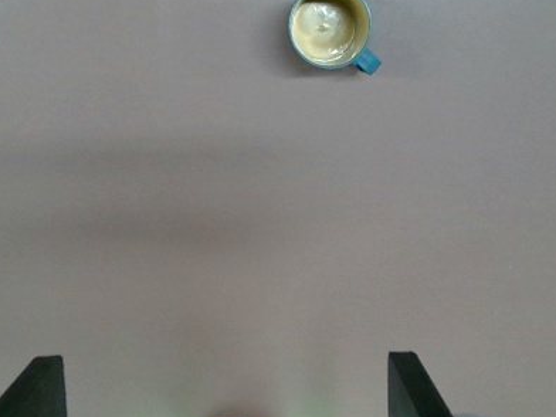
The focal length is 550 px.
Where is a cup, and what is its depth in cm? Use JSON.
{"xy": [331, 20], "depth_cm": 62.0}
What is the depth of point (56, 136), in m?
0.660
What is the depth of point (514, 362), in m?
0.704
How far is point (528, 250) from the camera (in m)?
0.671
